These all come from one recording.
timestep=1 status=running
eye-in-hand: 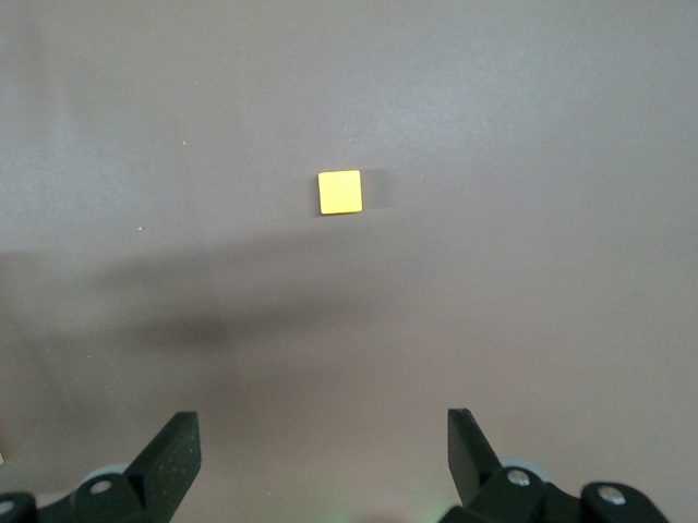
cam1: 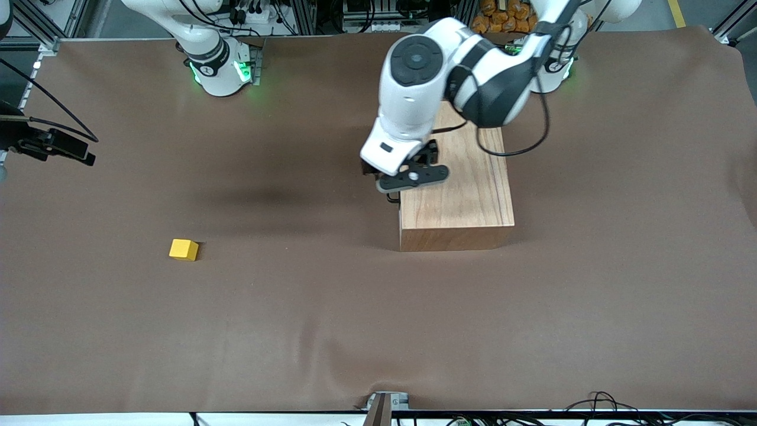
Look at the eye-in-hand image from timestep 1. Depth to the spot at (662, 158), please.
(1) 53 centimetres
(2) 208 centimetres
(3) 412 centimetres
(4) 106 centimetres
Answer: 1
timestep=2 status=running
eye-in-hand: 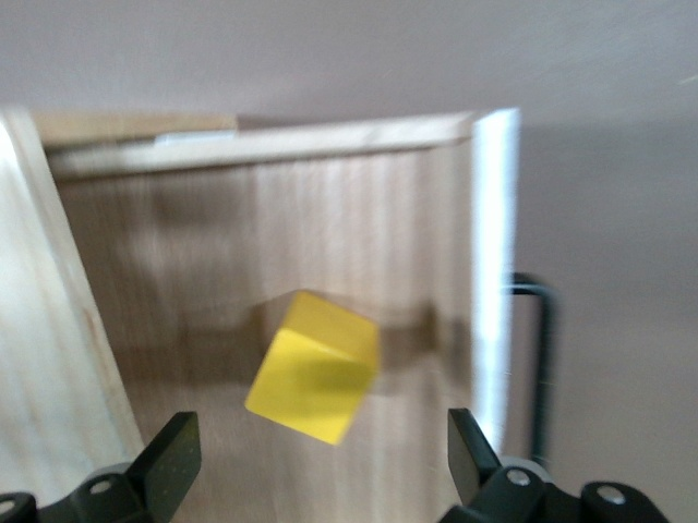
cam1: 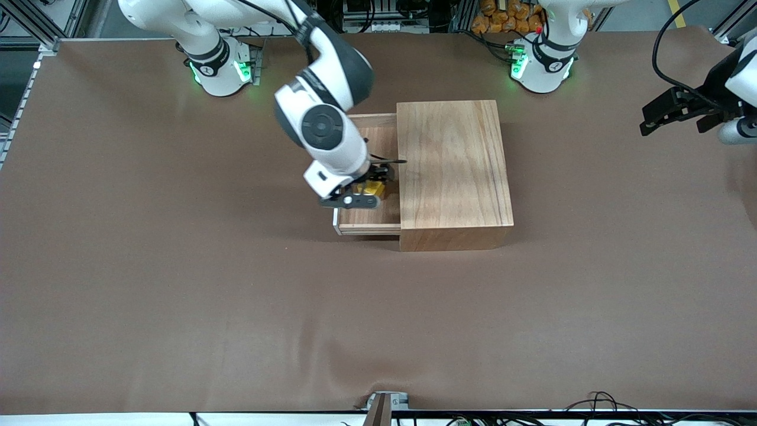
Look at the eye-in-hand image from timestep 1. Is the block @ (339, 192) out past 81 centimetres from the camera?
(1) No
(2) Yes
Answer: 1
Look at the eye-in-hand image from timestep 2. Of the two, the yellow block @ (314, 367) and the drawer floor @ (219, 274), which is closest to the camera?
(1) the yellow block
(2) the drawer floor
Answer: 1
